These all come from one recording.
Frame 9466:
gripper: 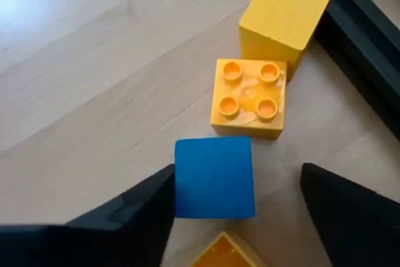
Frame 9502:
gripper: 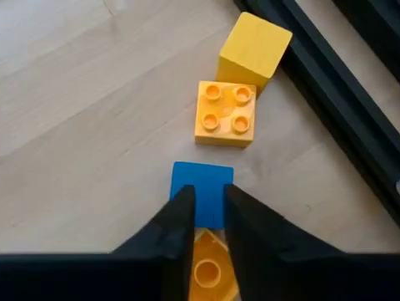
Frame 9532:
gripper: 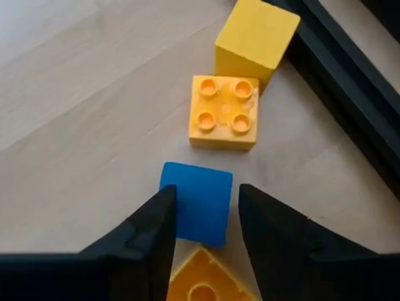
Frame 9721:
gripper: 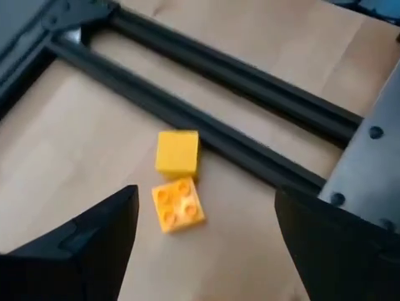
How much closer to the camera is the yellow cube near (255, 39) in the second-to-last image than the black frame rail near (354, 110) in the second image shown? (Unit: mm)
25 millimetres

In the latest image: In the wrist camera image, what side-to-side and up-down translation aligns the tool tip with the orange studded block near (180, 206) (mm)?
17 millimetres to the left, 51 millimetres down

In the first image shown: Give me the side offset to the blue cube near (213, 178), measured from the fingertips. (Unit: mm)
14 millimetres to the left

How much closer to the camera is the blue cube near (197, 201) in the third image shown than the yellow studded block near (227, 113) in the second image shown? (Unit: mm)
37 millimetres

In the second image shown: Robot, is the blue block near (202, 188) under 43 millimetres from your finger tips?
yes

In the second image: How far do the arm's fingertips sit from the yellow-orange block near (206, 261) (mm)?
43 millimetres

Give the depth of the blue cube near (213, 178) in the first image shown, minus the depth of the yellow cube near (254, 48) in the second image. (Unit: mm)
-52 millimetres

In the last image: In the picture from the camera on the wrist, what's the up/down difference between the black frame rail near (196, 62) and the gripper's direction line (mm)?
45 millimetres up

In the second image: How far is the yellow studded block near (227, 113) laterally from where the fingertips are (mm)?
10 millimetres to the right

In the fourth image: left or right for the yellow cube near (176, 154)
left

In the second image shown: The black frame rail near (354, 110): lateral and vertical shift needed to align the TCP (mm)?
82 millimetres to the right, 25 millimetres up

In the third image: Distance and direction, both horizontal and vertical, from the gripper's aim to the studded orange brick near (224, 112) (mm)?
7 millimetres to the right, 28 millimetres up

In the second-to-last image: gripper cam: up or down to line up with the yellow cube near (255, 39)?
up

